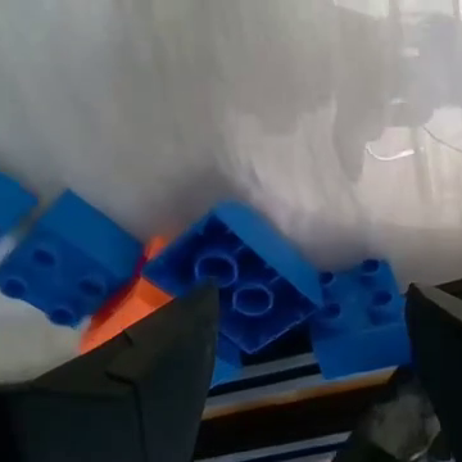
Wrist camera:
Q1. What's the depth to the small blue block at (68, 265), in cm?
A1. 12 cm

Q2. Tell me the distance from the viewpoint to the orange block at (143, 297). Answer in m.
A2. 0.12 m

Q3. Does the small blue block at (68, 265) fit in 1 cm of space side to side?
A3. no

